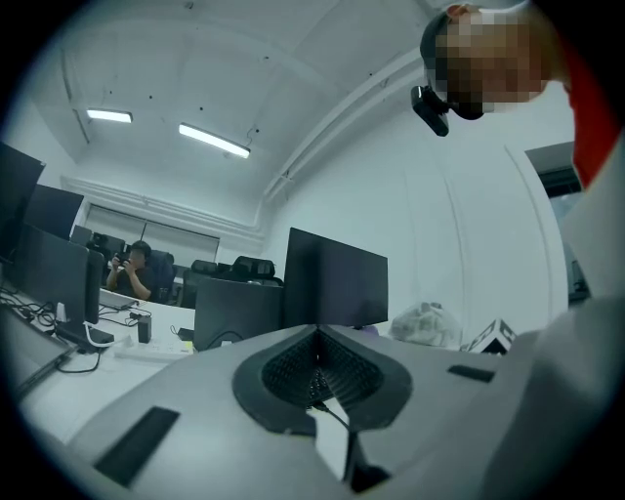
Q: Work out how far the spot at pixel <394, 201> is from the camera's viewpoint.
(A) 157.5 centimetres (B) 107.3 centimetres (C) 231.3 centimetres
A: (B)
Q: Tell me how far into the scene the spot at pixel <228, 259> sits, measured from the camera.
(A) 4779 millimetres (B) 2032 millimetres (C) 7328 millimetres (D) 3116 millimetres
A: (D)
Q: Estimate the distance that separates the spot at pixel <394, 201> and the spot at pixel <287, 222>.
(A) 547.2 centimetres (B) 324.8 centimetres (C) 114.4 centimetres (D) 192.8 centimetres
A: (D)
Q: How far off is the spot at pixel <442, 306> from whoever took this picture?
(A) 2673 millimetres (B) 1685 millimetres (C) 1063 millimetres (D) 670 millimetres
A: (D)
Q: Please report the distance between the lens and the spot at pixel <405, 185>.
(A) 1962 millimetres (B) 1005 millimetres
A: (B)
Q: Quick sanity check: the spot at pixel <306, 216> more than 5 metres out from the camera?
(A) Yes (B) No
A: (B)
